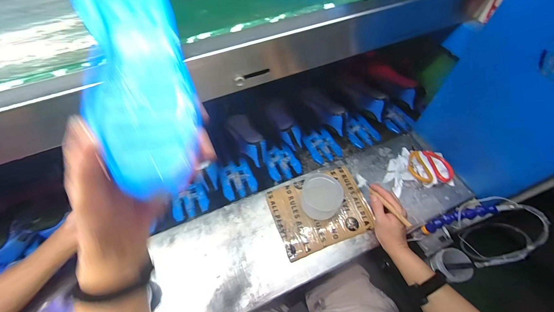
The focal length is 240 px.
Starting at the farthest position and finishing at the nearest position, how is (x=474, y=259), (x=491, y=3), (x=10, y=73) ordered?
(x=474, y=259) → (x=491, y=3) → (x=10, y=73)

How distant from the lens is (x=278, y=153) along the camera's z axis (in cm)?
74.9

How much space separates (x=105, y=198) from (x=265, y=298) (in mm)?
424

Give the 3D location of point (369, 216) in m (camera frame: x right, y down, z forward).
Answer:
(0.228, 0.149, 0.595)

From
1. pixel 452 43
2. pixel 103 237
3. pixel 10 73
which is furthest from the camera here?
pixel 452 43

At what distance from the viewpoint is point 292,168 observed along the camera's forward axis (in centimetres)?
72.4

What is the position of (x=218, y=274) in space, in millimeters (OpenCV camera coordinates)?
(-130, 261, 533)

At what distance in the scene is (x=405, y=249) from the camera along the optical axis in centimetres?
51.4

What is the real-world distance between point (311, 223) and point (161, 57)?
47.4 centimetres

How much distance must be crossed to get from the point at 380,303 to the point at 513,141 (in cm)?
53.0

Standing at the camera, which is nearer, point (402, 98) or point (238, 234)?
point (238, 234)

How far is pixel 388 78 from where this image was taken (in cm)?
88.0

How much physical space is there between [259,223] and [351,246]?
225 millimetres

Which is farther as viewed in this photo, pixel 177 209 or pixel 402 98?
pixel 402 98

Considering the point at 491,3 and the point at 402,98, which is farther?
the point at 402,98

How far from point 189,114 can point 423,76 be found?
754mm

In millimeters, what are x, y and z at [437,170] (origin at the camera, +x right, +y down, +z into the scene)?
(440, 40, 663)

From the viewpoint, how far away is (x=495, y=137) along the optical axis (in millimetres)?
648

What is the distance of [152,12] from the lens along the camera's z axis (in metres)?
0.243

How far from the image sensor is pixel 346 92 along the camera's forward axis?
83.8cm

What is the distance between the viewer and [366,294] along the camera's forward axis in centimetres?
63.0

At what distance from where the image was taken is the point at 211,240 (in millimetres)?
573

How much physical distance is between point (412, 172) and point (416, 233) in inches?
6.30
